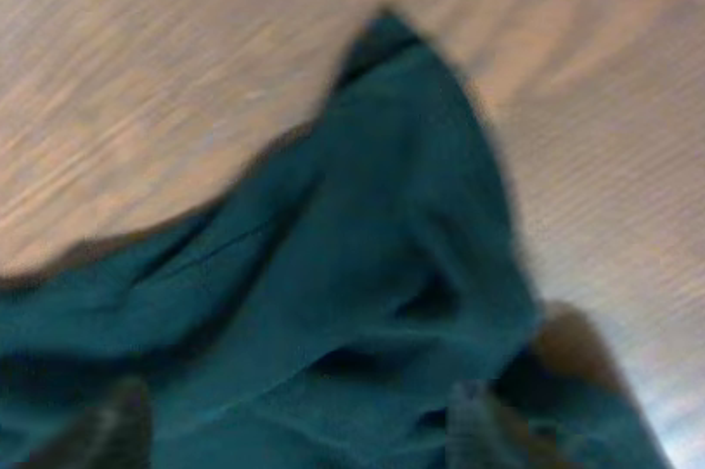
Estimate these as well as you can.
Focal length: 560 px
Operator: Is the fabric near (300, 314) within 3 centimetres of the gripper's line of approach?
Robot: nope
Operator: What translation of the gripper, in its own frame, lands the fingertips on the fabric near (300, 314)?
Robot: 0.1 centimetres left, 6.4 centimetres down, 12.7 centimetres forward
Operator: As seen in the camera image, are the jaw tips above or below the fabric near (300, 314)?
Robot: below
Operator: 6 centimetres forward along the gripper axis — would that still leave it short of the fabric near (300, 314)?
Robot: yep
